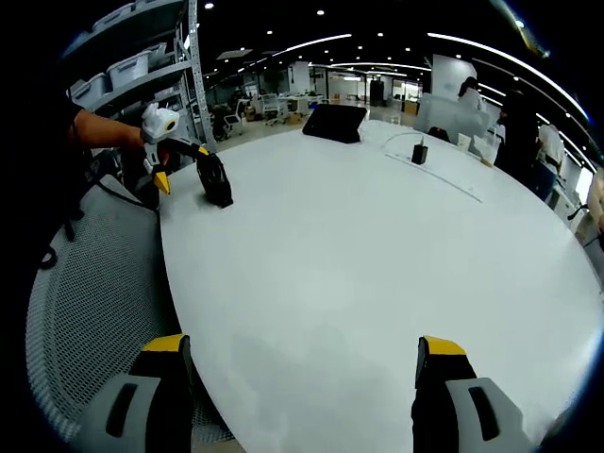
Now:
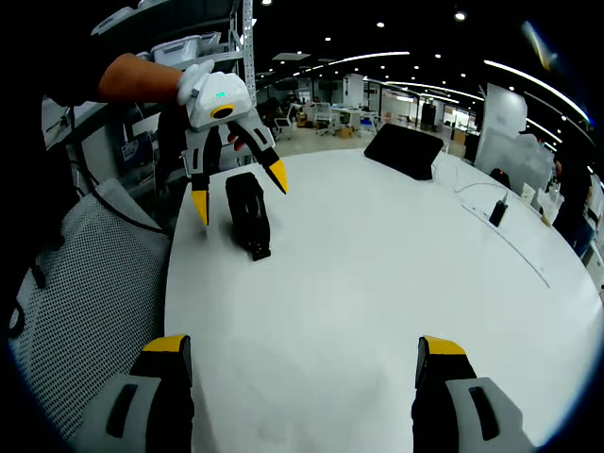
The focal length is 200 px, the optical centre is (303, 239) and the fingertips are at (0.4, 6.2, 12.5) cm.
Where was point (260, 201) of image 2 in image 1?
[221, 170]
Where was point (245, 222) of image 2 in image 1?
[213, 187]
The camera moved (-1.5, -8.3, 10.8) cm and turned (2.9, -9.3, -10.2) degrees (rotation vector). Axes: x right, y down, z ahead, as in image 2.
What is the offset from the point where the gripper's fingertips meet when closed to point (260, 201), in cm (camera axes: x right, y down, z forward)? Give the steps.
Same point in image 1: (221, 170)
Lens distortion: too large to triangulate
Estimated depth ≈ 24.7 cm
Right of the camera ≈ -5.5 cm
Down from the camera ≈ -4.8 cm
Offset = (right, down, depth) - fingertips = (-5.5, -4.8, 24.7) - (0.4, 6.2, 12.5) = (-5.9, -11.0, 12.2) cm
If I closed now, would that point be between the fingertips? no
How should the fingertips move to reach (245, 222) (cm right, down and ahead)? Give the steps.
Same point in image 1: (213, 187)
Lens distortion: too large to triangulate
Estimated depth ≈ 24.5 cm
Right of the camera ≈ -7.3 cm
Down from the camera ≈ -2.2 cm
Offset = (right, down, depth) - fingertips = (-7.3, -2.2, 24.5) - (0.4, 6.2, 12.5) = (-7.7, -8.4, 12.0) cm
If I closed now, would that point be between the fingertips? no
